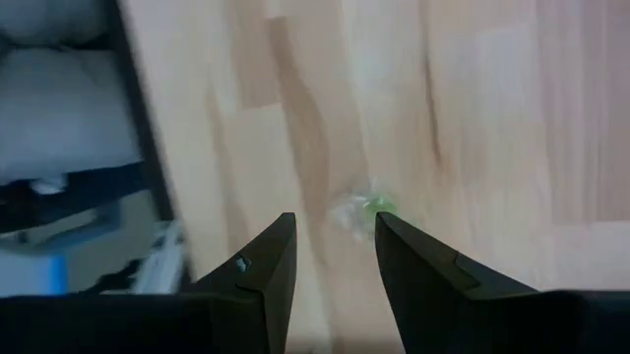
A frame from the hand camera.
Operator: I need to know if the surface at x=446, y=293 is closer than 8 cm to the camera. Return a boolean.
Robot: True
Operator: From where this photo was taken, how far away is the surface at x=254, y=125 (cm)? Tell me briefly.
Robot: Depth: 20.4 cm.
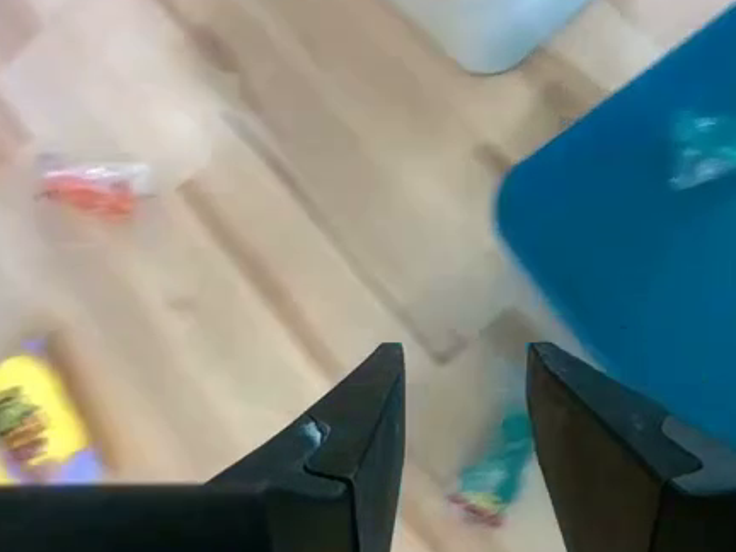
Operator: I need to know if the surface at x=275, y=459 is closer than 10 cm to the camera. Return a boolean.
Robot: True
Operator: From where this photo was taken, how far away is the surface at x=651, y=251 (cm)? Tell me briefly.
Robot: Depth: 23.2 cm.
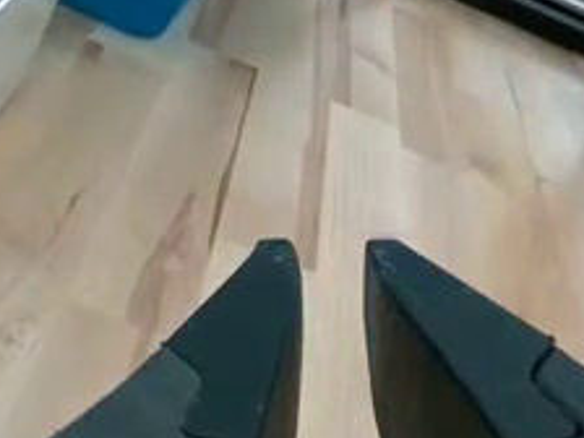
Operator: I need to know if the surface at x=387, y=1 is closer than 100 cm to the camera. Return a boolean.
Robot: True
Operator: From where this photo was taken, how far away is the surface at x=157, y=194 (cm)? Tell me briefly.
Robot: Depth: 34.5 cm.
